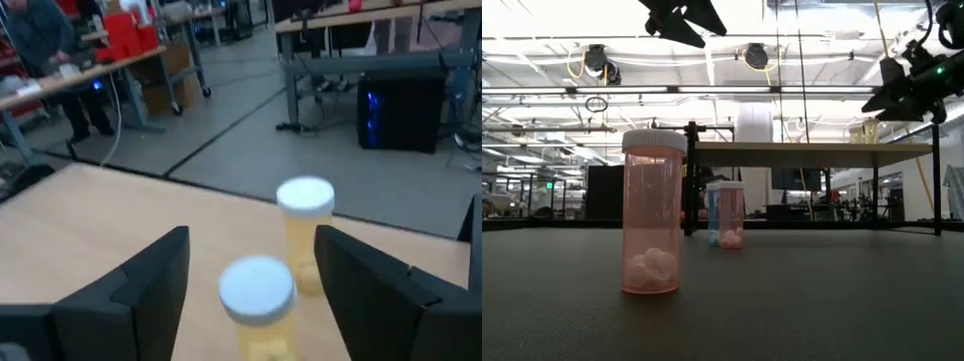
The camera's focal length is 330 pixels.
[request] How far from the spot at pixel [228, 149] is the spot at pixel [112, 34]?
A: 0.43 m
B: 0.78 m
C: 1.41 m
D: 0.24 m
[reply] C
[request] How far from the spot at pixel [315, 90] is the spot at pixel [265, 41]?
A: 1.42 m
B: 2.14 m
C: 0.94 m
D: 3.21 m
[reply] D
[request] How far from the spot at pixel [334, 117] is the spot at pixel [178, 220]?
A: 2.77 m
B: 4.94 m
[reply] A
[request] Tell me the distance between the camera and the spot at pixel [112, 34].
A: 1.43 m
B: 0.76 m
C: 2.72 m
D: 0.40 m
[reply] C
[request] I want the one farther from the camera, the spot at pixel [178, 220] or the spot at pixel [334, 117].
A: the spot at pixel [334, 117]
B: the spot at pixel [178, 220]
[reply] A
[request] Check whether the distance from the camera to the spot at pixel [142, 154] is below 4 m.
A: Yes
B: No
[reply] A
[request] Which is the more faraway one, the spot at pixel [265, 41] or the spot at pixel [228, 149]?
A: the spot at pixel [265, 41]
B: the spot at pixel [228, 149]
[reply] A
